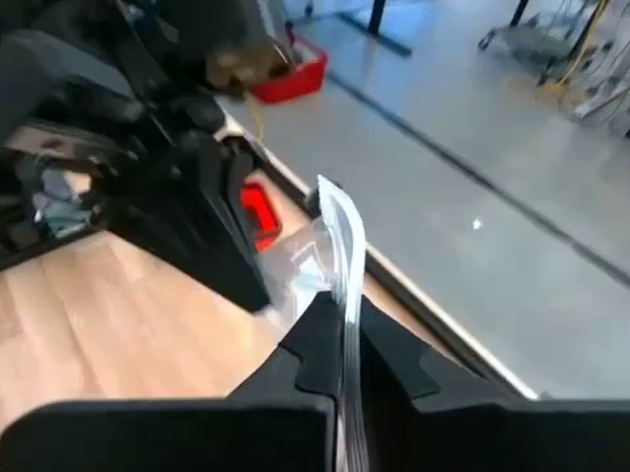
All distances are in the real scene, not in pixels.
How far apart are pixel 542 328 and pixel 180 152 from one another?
175.3 cm

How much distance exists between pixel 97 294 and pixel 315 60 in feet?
7.54

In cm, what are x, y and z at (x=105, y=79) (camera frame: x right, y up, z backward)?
(-6.2, 4.6, -12.3)

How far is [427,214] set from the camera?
201.4 centimetres

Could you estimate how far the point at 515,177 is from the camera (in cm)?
232.4

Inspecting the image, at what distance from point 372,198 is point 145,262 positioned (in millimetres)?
1569

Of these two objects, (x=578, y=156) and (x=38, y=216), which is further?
(x=578, y=156)

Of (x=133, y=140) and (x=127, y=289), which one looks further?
(x=127, y=289)

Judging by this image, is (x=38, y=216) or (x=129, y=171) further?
(x=38, y=216)

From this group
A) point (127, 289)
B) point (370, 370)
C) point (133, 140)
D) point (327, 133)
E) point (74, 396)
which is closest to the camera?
point (370, 370)

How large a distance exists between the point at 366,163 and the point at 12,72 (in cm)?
220.2

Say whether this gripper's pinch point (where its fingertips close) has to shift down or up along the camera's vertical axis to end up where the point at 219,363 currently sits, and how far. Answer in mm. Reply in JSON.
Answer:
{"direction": "down", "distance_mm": 133}

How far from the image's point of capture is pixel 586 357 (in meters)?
1.55

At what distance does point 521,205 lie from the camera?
2.15m

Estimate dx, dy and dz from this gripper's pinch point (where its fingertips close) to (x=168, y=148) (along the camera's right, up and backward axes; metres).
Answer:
(-0.064, 0.053, -0.053)

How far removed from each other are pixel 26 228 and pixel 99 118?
0.52 meters

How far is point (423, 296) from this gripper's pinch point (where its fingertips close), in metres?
0.52

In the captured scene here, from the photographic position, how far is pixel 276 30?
0.18 metres

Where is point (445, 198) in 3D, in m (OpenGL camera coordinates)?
(0.643, 0.185, -2.120)

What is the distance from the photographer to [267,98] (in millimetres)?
2501

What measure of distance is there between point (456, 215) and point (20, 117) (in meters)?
2.06

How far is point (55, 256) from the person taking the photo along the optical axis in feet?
1.89

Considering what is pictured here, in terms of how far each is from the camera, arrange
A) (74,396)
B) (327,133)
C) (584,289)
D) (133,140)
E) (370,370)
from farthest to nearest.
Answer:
(327,133) → (584,289) → (74,396) → (133,140) → (370,370)

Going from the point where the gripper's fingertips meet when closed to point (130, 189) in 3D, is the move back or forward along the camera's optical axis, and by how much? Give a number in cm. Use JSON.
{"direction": "forward", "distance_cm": 5.6}

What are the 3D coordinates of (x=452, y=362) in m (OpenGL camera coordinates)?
(0.022, -0.021, -0.070)

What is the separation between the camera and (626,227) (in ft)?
6.96

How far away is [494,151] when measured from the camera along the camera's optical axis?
97.78 inches
